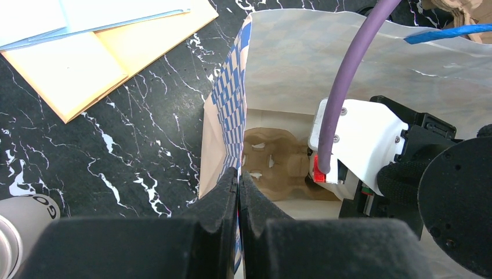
The fingertips would draw even with the white cup seen at x=29, y=211 after a forward move of 3.7cm.
With respect to the fingers, the white cup seen at x=29, y=211 is located on the left.
The arm's lateral step to align the jaws with the blue-checked paper bag seen at x=433, y=75 is 17.4cm to the right.
In the gripper's forward direction, the gap from the tips to the brown cup carrier seen at x=275, y=159 measures 14.5cm.
Seen from the wrist camera, the brown cup carrier seen at x=275, y=159 is offset from the fingertips by 5.5cm to the right.
In camera coordinates, the blue-checked paper bag seen at x=433, y=75 has a depth of 22.1cm.
